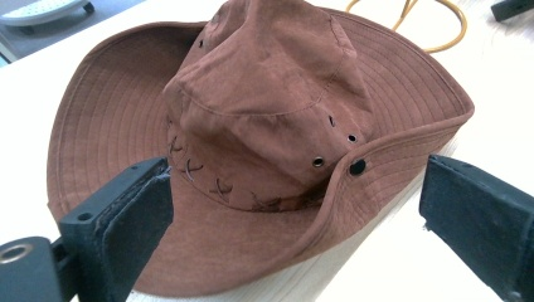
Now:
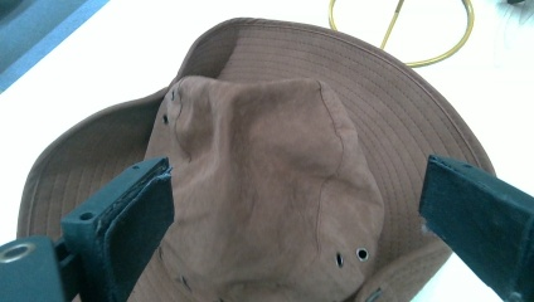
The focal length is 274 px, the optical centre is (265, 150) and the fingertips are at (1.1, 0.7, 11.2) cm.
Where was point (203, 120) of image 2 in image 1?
[236, 20]
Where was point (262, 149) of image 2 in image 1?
[277, 37]
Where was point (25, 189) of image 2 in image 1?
[78, 68]
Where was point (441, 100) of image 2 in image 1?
[432, 60]
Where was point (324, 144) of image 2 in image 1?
[328, 47]
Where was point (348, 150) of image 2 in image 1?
[347, 55]
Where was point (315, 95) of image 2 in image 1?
[326, 22]
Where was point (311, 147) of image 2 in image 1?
[318, 46]
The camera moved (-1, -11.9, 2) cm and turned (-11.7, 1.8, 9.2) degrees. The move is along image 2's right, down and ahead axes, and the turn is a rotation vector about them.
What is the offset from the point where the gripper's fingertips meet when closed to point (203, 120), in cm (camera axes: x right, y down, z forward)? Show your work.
Match in image 1: (236, 20)
Lens distortion: small
Without the rotation = (236, 20) rotated by (11.7, -1.8, -9.2) degrees = (195, -49)
Disparity in y = -49 − 120 = -169 px
Pixels from centre = -49 − 150 = -199 px
Depth = (focal length × move down − pixels from centre × move ahead) / disparity = (274 × (-11.9) − (-199) × 2) / (-169) = (-3260.6 − (-398)) / (-169) = -2862.6 / (-169) = 16.9 cm
Right of the camera = (x − centre x) × depth / focal length = (203 − 265) × 16.9 / 274 = -3.8 cm
Down from the camera = (y − centre y) × depth / focal length = (120 − 150) × 16.9 / 274 = -1.9 cm
Offset = (right, down, depth) − fingertips = (-3.8, -1.9, 16.9) − (1.1, 0.7, 11.2) = (-4.9, -2.6, 5.7) cm
Between the fingers? no
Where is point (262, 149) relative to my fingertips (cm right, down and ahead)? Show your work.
Match in image 1: (277, 37)
Lens distortion: small
Without the rotation = (277, 37) rotated by (11.7, -1.8, -9.2) degrees = (244, -35)
Disparity in y = -35 − 149 = -184 px
Pixels from centre = -35 − 150 = -185 px
Depth = (focal length × move down − pixels from centre × move ahead) / disparity = (274 × (-11.9) − (-185) × 2) / (-184) = (-3260.6 − (-370)) / (-184) = -2890.6 / (-184) = 15.7 cm
Right of the camera = (x − centre x) × depth / focal length = (262 − 265) × 15.7 / 274 = -0.2 cm
Down from the camera = (y − centre y) × depth / focal length = (149 − 150) × 15.7 / 274 = -0.1 cm
Offset = (right, down, depth) − fingertips = (-0.2, -0.1, 15.7) − (1.1, 0.7, 11.2) = (-1.3, -0.8, 4.5) cm
Between the fingers? no
